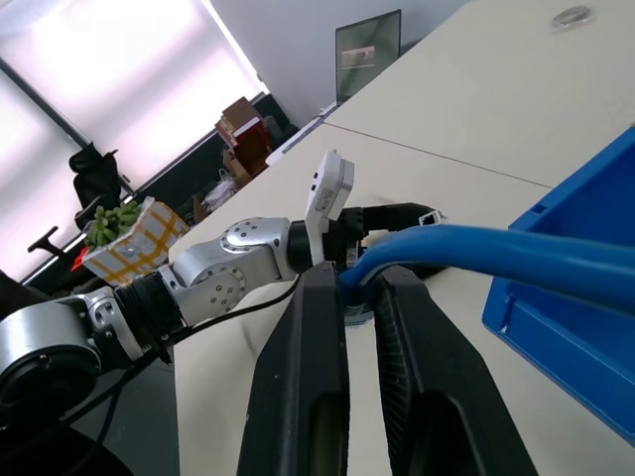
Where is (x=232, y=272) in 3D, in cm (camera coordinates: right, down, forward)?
(-6.7, 2.9, 32.8)

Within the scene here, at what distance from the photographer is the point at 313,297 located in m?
0.077

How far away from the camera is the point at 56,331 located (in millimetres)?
273

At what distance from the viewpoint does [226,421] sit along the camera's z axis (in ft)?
1.112

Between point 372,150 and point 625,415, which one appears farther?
point 372,150

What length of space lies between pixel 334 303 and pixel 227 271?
262mm

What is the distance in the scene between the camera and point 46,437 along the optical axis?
27.0cm

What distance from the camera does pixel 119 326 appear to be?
30.0cm

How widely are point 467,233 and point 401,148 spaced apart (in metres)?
0.480

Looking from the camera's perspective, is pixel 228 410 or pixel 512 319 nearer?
pixel 512 319

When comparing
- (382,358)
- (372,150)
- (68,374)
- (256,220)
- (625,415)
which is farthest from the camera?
(372,150)

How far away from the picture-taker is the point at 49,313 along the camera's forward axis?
285 mm

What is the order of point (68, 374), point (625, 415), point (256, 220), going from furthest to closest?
point (256, 220)
point (68, 374)
point (625, 415)

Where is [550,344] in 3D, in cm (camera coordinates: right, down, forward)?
(10.9, 4.9, 17.6)

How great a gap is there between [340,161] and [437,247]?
25.2cm

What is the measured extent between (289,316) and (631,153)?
0.674 feet

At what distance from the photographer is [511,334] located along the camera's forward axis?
19.6cm

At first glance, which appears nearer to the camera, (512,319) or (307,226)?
(512,319)

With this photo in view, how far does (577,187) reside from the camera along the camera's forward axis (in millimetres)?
186

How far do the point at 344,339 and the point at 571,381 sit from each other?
6.21 inches

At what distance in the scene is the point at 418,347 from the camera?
0.065m

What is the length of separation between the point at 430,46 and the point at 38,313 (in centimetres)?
74.3

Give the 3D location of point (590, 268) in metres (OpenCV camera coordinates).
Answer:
(0.035, 0.004, 0.049)
